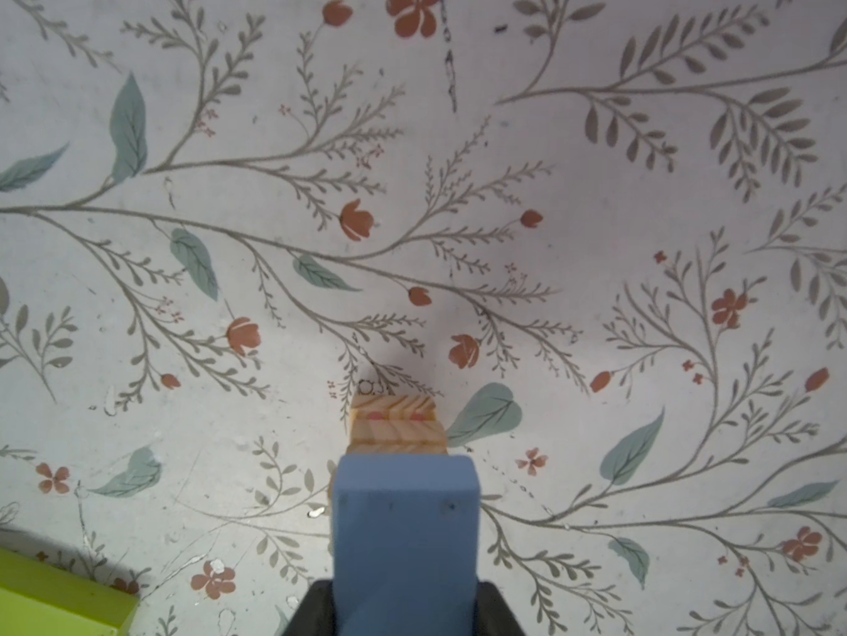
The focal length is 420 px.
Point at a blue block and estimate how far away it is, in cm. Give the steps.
Pixel: (405, 499)
Edges: (335, 603), (474, 603)
Apparent size = 474 - 335 = 139 px
Actual size ~ 2.7 cm
Distance = focal length * actual size / apparent size = 420 * 2.7 / 139 = 8.2 cm
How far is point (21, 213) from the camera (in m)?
0.13
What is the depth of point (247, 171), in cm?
13.4
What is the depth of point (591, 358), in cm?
15.4
